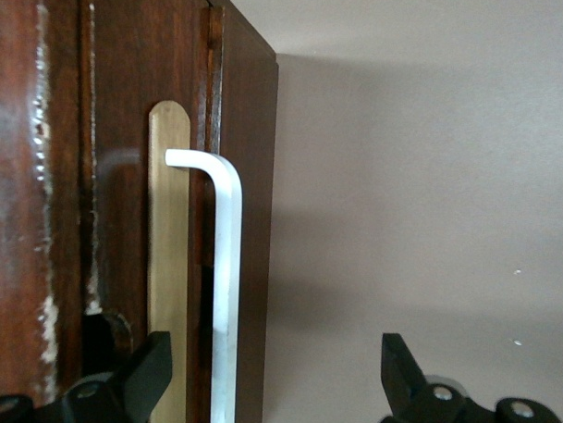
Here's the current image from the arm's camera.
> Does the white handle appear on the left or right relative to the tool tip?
left
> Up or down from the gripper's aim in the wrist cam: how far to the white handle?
up: 3.3 inches
